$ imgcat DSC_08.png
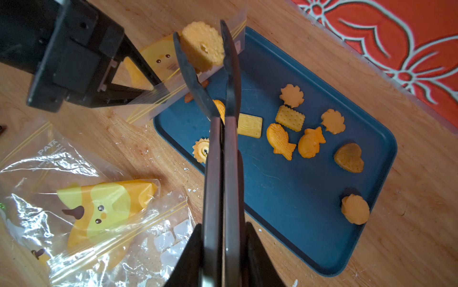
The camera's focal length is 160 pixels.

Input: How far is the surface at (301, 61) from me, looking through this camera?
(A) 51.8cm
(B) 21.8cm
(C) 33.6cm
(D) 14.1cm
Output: (C) 33.6cm
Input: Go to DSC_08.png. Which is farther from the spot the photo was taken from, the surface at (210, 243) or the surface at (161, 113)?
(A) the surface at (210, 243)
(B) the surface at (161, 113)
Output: (B) the surface at (161, 113)
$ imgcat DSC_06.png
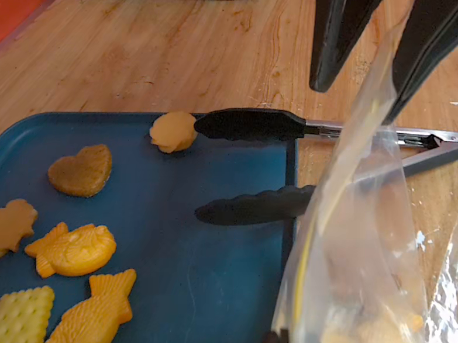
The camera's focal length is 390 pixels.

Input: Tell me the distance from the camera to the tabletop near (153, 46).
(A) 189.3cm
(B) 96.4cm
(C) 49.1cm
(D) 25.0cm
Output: (C) 49.1cm
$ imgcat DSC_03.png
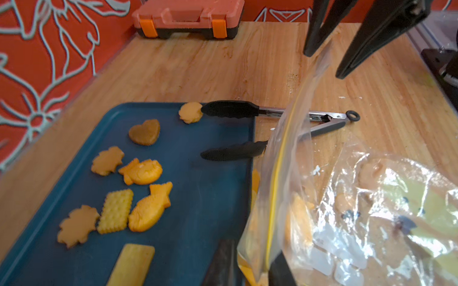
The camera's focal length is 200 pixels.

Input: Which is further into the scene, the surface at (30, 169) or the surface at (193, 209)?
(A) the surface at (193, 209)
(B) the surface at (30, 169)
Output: (B) the surface at (30, 169)
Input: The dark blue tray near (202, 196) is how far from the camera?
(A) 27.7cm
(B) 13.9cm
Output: (A) 27.7cm
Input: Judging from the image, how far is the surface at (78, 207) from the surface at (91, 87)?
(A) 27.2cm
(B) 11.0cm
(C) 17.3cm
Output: (A) 27.2cm
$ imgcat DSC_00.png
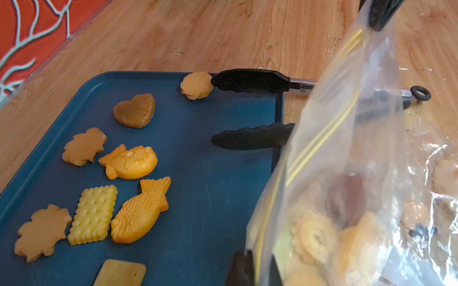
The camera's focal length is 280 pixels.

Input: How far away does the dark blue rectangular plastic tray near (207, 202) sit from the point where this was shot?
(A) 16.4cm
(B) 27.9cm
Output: (B) 27.9cm
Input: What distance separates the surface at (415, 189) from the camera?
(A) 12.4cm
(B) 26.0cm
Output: (B) 26.0cm
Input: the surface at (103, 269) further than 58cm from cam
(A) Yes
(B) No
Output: (B) No
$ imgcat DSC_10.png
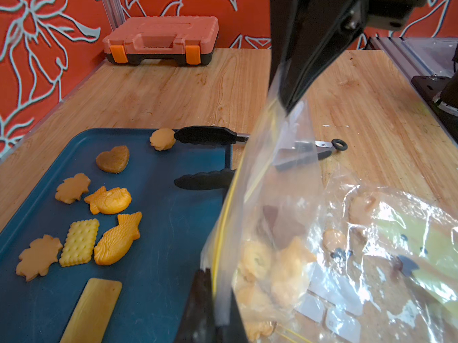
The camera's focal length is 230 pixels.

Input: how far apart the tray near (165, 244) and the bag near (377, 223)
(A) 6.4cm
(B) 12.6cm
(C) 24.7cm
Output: (C) 24.7cm
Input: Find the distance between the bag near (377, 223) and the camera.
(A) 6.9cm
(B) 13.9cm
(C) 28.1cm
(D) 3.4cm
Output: (C) 28.1cm
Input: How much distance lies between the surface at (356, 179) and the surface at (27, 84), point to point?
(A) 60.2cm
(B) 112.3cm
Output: (A) 60.2cm
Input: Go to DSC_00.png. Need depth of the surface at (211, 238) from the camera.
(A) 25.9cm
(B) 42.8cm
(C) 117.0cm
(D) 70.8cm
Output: (A) 25.9cm
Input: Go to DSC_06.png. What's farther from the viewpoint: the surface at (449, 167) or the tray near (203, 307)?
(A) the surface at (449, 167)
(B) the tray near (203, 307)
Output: (A) the surface at (449, 167)
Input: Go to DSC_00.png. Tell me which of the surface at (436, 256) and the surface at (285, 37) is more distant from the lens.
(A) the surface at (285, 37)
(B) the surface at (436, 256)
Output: (A) the surface at (285, 37)
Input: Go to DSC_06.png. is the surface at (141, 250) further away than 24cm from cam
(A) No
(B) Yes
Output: (B) Yes
